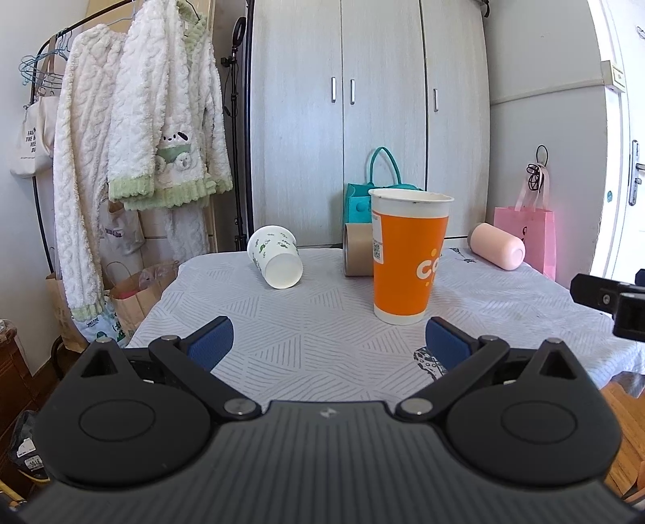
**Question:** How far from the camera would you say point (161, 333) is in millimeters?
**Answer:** 272 millimetres

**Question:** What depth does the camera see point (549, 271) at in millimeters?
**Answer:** 823 millimetres

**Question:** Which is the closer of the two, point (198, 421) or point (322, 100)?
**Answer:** point (198, 421)

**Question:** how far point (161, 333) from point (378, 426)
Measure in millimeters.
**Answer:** 290 millimetres

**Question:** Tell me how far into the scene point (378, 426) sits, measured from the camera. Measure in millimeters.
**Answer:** 53 millimetres

